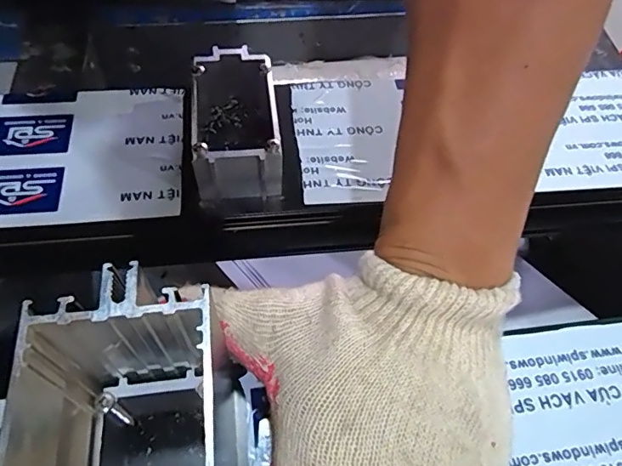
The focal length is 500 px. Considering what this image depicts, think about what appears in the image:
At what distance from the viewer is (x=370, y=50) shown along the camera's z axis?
1.665 ft

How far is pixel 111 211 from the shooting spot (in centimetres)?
26.5

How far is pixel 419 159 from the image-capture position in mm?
194

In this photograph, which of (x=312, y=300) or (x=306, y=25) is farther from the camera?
(x=306, y=25)

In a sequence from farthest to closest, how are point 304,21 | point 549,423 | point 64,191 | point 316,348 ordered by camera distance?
point 304,21
point 64,191
point 549,423
point 316,348

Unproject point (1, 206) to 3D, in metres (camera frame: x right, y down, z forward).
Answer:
(-0.164, -0.014, 0.264)

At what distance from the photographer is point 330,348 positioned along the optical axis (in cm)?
18.4

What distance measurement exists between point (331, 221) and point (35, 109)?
0.628 feet

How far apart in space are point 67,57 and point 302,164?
0.247 m

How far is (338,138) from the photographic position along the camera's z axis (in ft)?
0.988

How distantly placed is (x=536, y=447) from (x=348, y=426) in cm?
10.1

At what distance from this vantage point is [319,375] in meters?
0.179

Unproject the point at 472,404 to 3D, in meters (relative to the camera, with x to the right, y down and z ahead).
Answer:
(0.060, 0.064, 0.186)

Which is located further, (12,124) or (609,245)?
(609,245)

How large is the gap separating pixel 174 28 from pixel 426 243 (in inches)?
14.66

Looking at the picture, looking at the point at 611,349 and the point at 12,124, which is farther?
the point at 12,124

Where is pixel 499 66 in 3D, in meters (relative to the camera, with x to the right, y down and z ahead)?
(0.067, -0.059, 0.178)

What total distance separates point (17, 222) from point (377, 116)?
0.213 metres

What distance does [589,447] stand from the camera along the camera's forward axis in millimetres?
217

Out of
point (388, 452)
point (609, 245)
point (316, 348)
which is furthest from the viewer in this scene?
point (609, 245)

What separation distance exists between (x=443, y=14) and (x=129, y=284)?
14.2 cm

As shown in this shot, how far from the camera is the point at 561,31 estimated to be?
6.70 inches

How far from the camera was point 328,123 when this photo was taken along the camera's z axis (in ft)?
1.006
